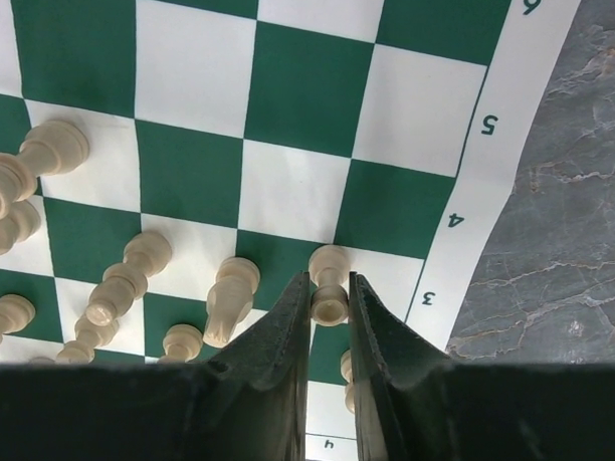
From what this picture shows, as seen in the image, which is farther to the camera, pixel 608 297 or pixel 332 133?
pixel 608 297

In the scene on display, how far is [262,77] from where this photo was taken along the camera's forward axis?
0.141m

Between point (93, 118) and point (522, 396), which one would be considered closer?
point (522, 396)

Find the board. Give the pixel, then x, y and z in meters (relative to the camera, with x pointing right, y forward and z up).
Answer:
(303,91), at (-0.001, 0.141, 0.045)

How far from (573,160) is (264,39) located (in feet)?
0.370

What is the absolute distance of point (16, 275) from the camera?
0.613ft

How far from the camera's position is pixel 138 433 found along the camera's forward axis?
0.032 meters

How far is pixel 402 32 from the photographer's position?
0.131 m

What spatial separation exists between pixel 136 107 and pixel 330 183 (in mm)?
70

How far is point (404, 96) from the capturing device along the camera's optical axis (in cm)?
13.9

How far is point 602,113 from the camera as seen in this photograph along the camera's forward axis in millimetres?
138

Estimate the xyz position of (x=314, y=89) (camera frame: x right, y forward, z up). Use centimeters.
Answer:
(0.2, 14.1, 4.6)

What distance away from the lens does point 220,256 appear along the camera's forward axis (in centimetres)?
17.4

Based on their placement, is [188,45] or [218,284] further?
[218,284]

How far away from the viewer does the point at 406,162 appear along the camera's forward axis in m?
0.149

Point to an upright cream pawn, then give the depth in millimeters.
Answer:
(330, 304), 143 millimeters

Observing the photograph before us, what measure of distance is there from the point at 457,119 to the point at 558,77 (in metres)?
0.034

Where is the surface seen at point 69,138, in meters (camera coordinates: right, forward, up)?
(-0.079, 0.150, 0.031)

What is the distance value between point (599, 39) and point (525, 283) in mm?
92
